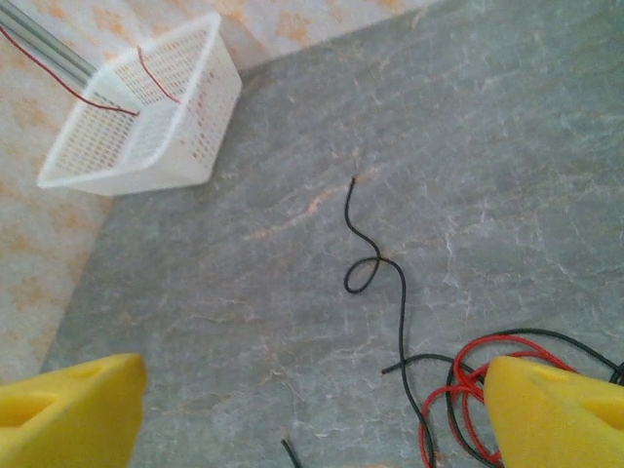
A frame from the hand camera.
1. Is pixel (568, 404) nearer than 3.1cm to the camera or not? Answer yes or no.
No.
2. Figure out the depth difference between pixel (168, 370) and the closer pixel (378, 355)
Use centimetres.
About 11.8cm.
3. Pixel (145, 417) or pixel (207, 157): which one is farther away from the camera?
Pixel (207, 157).
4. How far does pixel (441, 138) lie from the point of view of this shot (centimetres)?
About 38.0cm.
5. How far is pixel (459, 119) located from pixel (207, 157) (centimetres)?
About 33.8cm.
